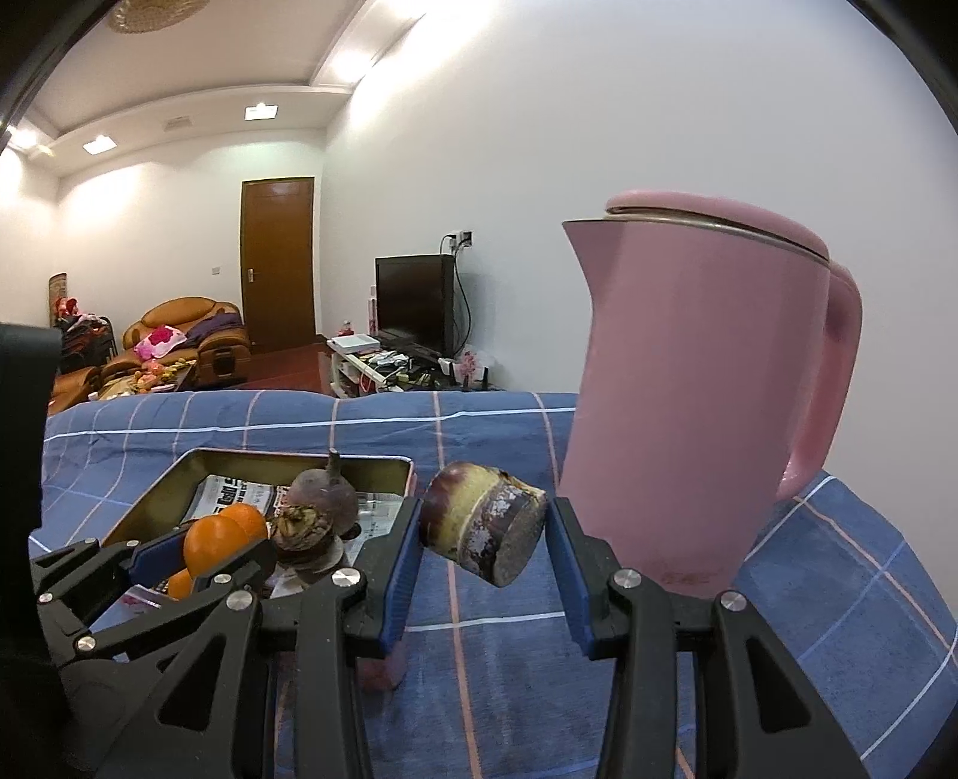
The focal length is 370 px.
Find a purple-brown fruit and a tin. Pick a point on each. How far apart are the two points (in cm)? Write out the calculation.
Purple-brown fruit: at (485, 528), depth ~ 9.8 cm
Tin: at (240, 462), depth ~ 25.0 cm
Difference across the image ~ 19.8 cm
Depth difference = 25.0 - 9.8 = 15.2 cm
Straight-line distance = sqrt(difference across the image**2 + depth difference**2) = sqrt(19.8**2 + 15.2**2) = 25.0 cm
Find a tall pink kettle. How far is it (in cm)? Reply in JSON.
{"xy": [689, 390], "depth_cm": 13.0}
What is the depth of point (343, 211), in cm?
287.3
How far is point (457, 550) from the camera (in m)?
0.100
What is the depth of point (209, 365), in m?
2.523
